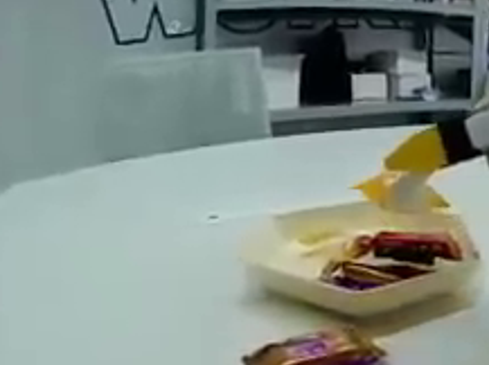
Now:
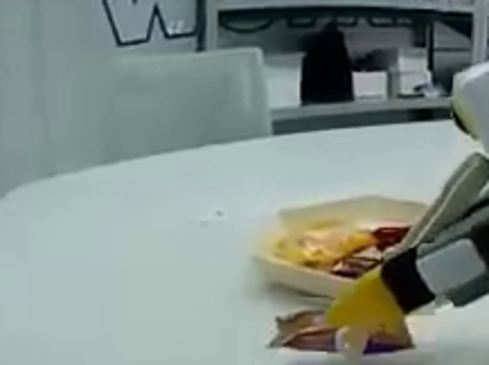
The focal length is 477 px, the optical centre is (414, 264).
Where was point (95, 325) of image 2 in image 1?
[85, 332]
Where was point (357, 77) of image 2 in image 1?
[356, 79]
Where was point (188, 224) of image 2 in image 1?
[182, 227]
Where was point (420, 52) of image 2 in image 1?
[419, 55]
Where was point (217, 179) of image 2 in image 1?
[213, 181]
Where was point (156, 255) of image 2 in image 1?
[149, 260]
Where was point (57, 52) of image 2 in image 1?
[55, 50]
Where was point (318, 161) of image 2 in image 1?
[317, 164]
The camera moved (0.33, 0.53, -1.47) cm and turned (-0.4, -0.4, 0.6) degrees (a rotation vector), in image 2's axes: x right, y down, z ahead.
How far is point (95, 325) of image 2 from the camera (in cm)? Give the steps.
Same point in image 1: (85, 332)
Lens distortion: too large to triangulate
Depth by eye ~ 34.3 cm
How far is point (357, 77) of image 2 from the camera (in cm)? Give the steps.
Same point in image 1: (356, 79)
Lens distortion: too large to triangulate
Depth by eye ~ 251.5 cm
